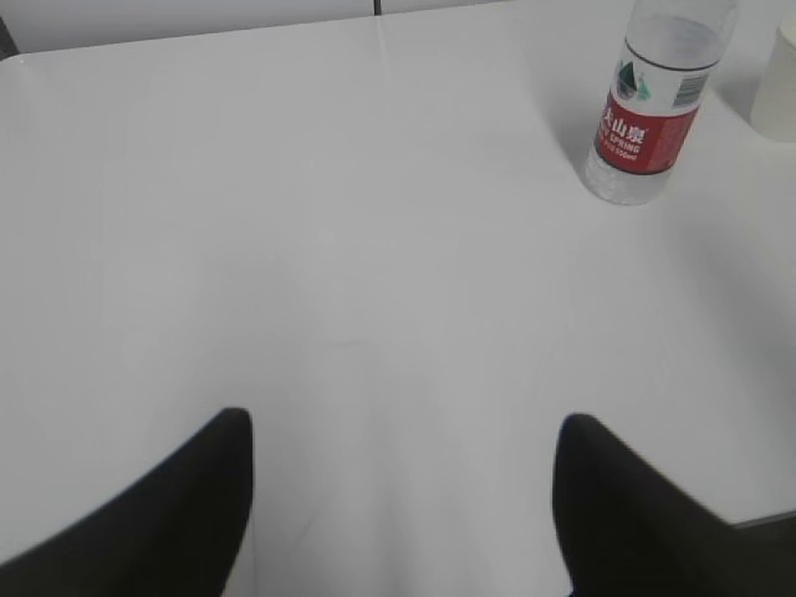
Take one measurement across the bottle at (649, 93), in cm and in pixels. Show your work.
Physical size ≈ 5.7 cm
Edges: (612, 82), (697, 108)
Size in the image = sqrt((697 - 612)^2 + (108 - 82)^2) = 89 px
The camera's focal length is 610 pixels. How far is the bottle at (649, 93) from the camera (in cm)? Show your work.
Distance = focal length * physical size / size in the image = 610 * 5.7 / 89 = 39.1 cm
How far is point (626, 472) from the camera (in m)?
0.094
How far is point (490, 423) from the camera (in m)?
0.354
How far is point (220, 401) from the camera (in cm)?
36.8
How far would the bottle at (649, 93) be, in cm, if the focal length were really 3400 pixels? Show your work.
Distance = focal length * physical size / size in the image = 3400 * 5.7 / 89 = 217.8 cm
